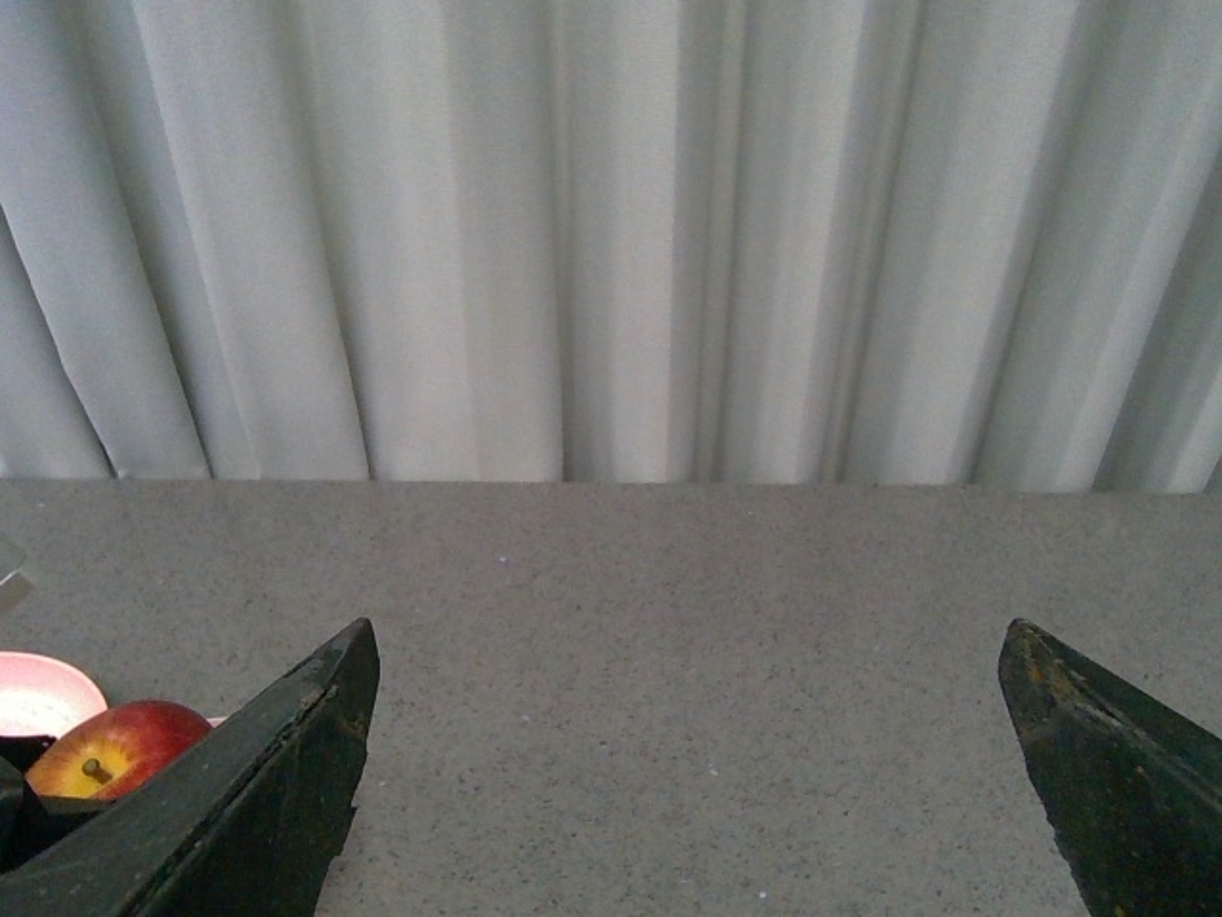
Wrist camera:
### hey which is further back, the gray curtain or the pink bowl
I think the gray curtain.

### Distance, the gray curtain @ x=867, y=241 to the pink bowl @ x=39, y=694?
I get 67.7 centimetres.

